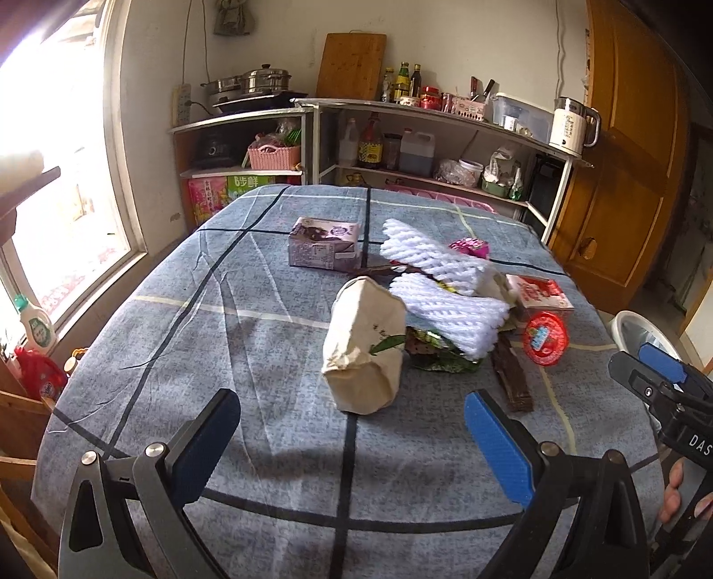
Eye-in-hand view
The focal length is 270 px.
For this image, is the red-lidded cup at [546, 338] less than 5 inches away from the camera?
(1) No
(2) Yes
1
i need the depth for the blue checked cloth at [222, 338]
(1) 8.1 inches
(2) 16.9 inches
1
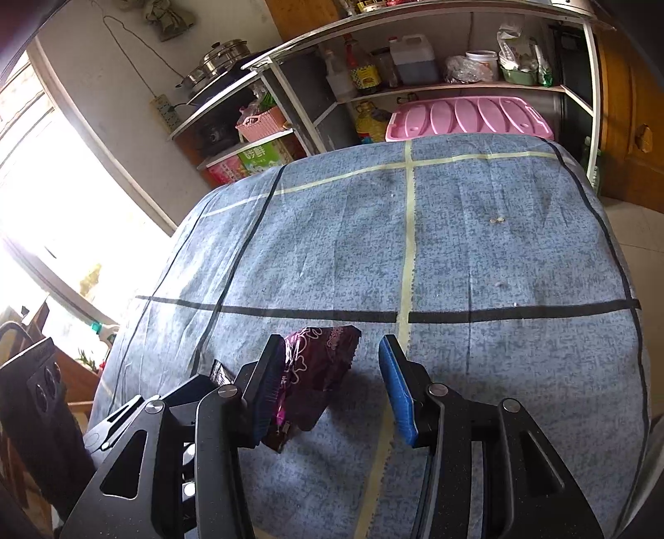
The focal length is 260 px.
For this image, is the pink snack packet at [317, 373] less than 6 inches away from the camera?
(1) No
(2) Yes
2
i need the depth for the spot at [376, 149]
(1) 10.2 inches
(2) 5.6 inches
(3) 3.0 inches
(4) 1.7 inches
1
